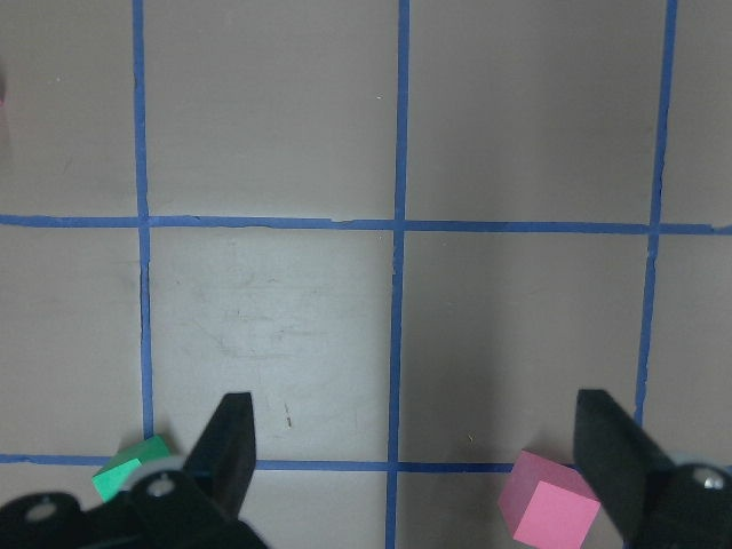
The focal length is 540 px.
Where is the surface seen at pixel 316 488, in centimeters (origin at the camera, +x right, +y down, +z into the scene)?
(-5.9, 21.5, 53.2)

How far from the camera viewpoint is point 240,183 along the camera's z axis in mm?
497

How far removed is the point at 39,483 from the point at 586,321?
0.56m

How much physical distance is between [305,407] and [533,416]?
0.731 ft

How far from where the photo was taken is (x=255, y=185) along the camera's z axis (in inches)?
19.57

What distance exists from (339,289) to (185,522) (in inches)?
16.63

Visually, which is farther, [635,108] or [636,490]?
[635,108]

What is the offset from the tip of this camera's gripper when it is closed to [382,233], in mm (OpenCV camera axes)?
(-5, -75, 343)

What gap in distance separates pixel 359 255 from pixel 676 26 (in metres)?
0.35

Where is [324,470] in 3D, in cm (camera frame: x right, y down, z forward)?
(-5.1, 19.6, 53.0)

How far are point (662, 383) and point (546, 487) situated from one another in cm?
16.0

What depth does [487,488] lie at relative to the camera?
53.2 cm

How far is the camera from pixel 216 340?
514mm

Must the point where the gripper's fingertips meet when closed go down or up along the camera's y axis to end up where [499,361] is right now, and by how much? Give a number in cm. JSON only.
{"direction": "down", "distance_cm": 4.8}

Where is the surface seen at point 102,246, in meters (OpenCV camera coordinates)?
(-0.257, -0.025, 0.503)

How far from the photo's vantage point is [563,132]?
1.613 feet

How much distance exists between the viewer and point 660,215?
1.643 feet

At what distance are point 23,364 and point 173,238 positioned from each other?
19.4 centimetres

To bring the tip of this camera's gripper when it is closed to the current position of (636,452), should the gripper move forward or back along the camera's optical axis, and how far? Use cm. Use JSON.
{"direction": "back", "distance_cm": 4.9}

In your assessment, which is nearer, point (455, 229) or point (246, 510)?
point (455, 229)

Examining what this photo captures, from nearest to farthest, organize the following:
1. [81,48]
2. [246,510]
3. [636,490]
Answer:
1. [636,490]
2. [81,48]
3. [246,510]

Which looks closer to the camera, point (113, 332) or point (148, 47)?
point (148, 47)

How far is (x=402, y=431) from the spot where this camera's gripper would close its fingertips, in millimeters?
385

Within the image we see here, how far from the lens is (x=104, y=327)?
51.2 cm

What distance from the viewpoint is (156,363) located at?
1.695 ft

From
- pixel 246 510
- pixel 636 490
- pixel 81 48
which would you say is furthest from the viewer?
pixel 246 510

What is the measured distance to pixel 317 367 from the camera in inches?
20.37
